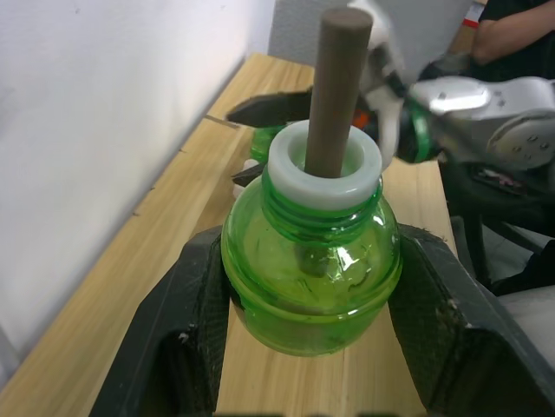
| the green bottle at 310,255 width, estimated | 4 cm |
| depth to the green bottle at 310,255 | 7 cm |
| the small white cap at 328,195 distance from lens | 6 cm |
